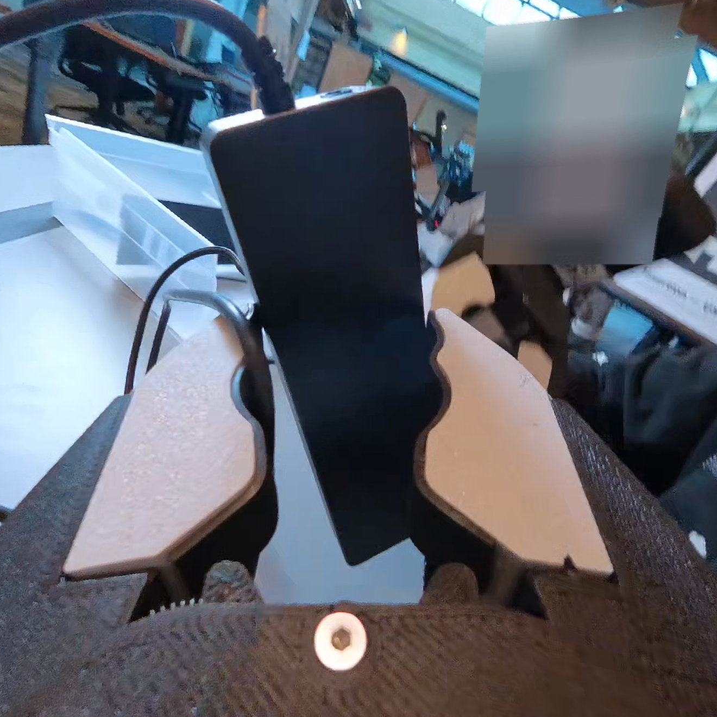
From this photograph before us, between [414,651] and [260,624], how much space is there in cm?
1.8

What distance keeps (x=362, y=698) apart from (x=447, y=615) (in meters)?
0.01

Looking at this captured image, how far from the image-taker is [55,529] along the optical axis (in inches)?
2.55

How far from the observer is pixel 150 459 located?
0.08 metres

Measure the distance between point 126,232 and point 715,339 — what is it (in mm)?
819

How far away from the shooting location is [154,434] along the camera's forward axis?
81mm

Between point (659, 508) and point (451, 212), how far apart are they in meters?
1.23

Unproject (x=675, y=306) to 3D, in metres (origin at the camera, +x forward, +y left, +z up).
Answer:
(0.721, -0.509, 0.086)

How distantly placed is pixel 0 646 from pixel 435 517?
0.194ft

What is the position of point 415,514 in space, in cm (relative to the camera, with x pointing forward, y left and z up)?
(7.8, -1.0, -2.7)

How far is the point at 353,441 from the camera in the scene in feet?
0.45

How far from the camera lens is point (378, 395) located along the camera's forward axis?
5.23 inches

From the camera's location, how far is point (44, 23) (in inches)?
2.94

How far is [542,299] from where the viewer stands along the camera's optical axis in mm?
260

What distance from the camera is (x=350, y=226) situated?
0.11 meters

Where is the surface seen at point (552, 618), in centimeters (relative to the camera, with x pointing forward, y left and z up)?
(5.8, -2.5, -3.3)

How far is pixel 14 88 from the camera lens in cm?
338.0

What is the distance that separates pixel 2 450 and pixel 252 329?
0.716ft
